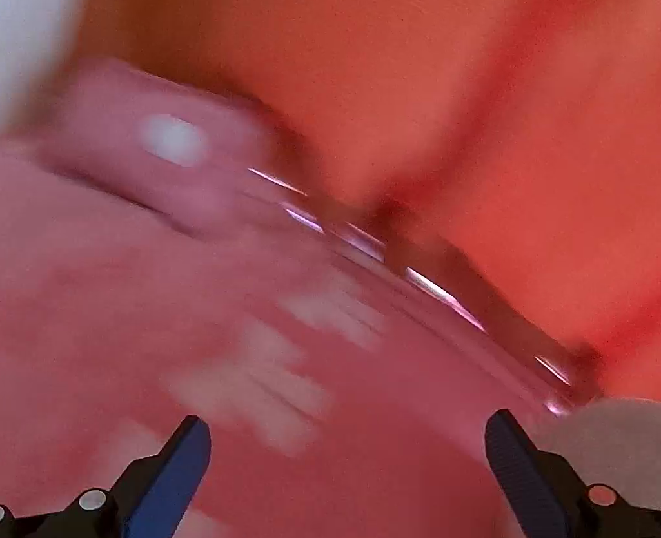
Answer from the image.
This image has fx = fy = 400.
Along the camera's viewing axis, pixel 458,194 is 39.3 centimetres out.
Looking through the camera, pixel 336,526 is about 20.6 centimetres away.
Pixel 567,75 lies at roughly 29.2 centimetres from the camera.
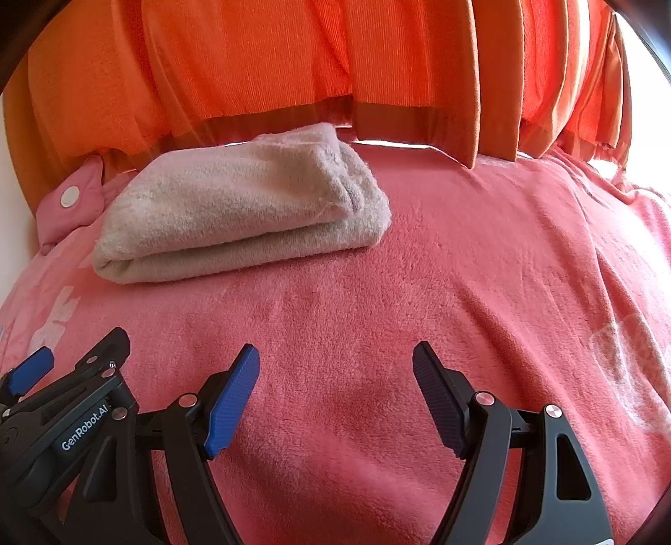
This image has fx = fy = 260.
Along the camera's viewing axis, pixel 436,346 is 13.1 centimetres out.
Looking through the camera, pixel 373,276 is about 17.0 centimetres away.
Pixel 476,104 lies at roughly 23.6 centimetres from the camera.
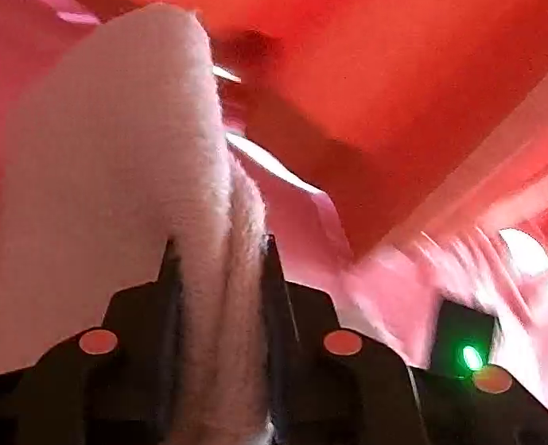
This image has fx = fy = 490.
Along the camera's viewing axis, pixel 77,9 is 40.2 centimetres out.
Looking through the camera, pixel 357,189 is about 53.8 centimetres away.
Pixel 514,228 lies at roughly 92.4 centimetres from the camera.
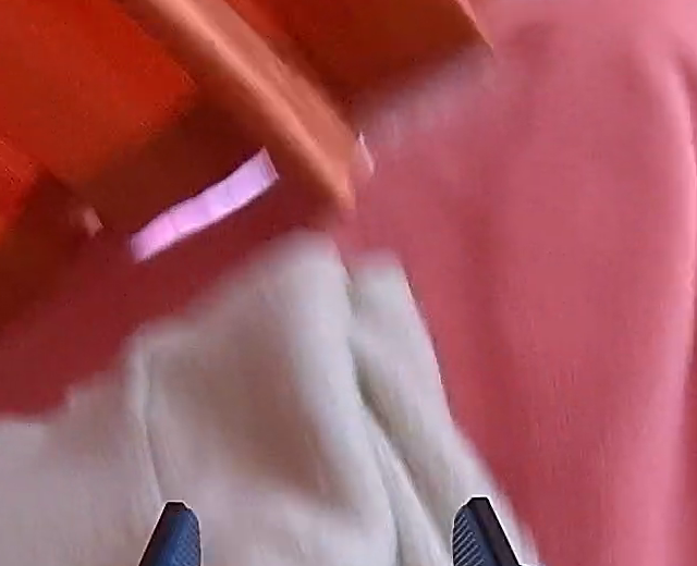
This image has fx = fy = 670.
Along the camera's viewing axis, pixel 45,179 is 49.4 centimetres out.
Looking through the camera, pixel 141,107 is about 42.2 centimetres away.
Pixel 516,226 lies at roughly 31.8 centimetres from the camera.
